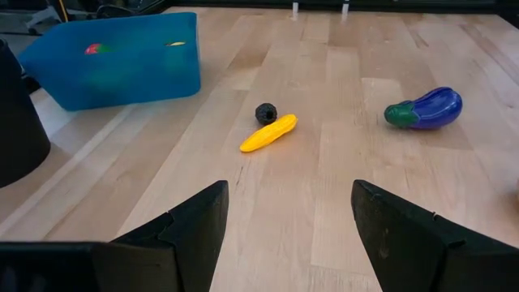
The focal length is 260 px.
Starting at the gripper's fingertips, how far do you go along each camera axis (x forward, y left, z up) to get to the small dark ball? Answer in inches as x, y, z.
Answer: 6.1, 0.3, 2.2
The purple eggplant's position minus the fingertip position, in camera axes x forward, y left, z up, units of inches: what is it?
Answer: 5.3, -5.7, 2.1
